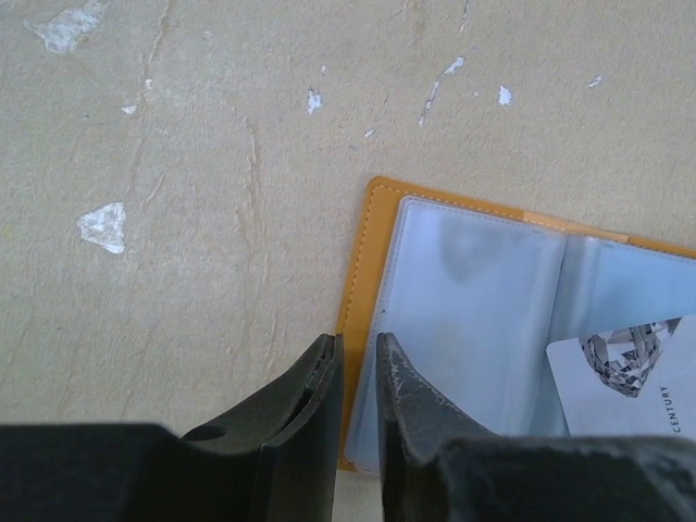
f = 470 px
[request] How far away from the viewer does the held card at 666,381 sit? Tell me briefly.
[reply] 137 millimetres from the camera.
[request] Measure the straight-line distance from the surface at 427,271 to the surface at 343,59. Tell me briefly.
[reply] Roughly 83 millimetres in a straight line.
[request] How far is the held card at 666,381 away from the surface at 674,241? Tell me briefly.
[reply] Close to 64 millimetres.
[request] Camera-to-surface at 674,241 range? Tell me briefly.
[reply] Roughly 172 millimetres from the viewpoint.
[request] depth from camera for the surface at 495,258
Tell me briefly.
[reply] 162 millimetres from the camera.
